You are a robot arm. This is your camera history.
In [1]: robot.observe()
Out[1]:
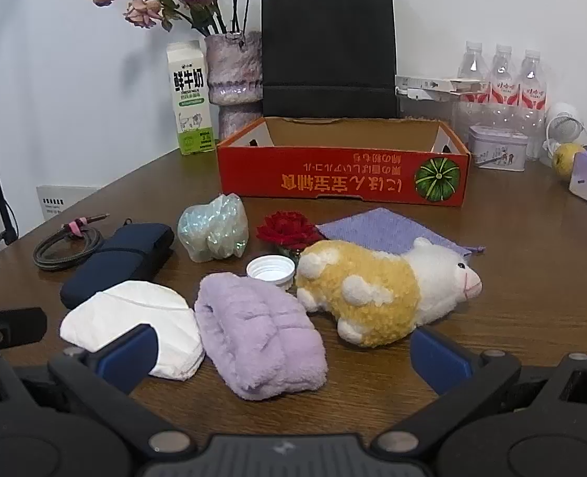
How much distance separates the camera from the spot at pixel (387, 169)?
Around 46.8 centimetres
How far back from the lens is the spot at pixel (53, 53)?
Around 96.2 centimetres
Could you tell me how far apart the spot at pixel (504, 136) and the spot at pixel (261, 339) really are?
Around 59.3 centimetres
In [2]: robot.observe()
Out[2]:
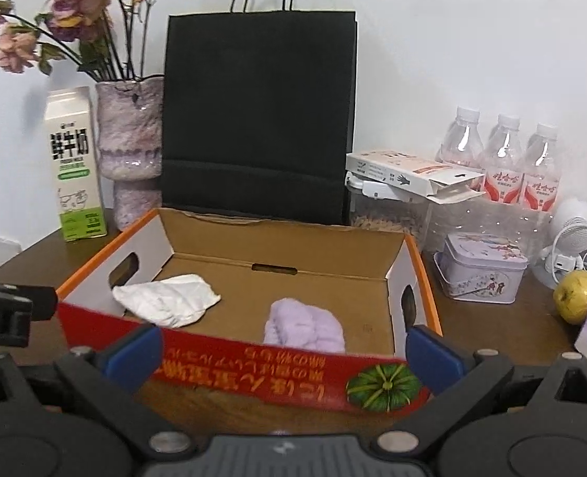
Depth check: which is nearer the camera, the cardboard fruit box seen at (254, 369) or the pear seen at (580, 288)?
The cardboard fruit box
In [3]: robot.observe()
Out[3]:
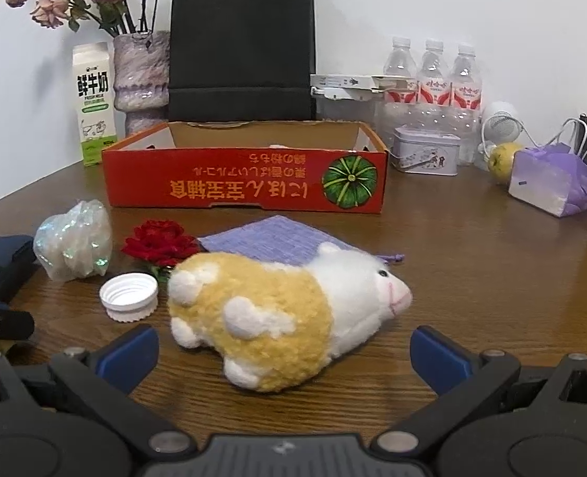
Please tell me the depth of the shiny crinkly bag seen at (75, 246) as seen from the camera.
Around 25.9 centimetres
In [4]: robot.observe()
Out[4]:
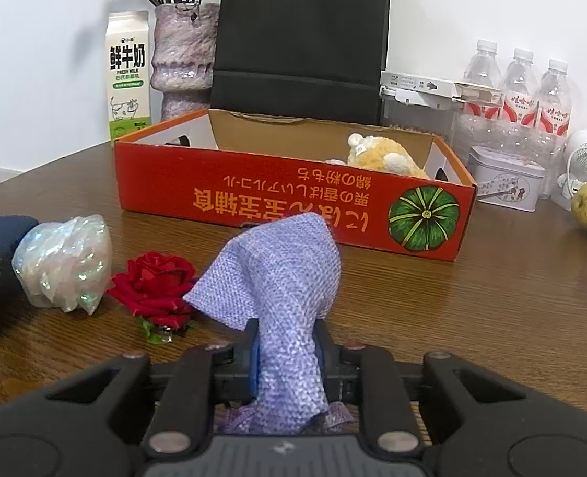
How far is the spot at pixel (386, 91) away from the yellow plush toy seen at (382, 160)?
Around 24.1 centimetres
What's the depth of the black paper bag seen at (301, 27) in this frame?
Around 49.2 centimetres
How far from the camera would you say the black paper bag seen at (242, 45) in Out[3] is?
Around 58.9 centimetres
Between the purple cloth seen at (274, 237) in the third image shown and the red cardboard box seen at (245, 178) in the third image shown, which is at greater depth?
The red cardboard box
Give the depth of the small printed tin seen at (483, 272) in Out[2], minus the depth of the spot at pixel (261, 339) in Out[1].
23.1 centimetres
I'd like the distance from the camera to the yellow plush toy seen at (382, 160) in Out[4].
Around 30.7 centimetres
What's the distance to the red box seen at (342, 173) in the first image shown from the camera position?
Around 48.2 centimetres
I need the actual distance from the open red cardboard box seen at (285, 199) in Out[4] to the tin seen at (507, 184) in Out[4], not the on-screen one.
Around 32.7 centimetres
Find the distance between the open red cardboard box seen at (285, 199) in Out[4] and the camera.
Around 32.6 centimetres
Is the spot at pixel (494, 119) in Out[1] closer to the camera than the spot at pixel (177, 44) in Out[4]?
Nope
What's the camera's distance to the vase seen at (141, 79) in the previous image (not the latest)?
Around 62.3 centimetres
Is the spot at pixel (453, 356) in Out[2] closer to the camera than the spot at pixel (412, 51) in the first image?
Yep
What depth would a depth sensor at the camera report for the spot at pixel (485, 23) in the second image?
Around 43.7 centimetres
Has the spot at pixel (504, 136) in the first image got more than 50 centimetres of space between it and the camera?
Yep
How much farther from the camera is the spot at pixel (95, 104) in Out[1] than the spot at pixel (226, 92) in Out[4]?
43.4 centimetres
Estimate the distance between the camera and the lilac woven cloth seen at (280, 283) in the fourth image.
Around 14.3 centimetres
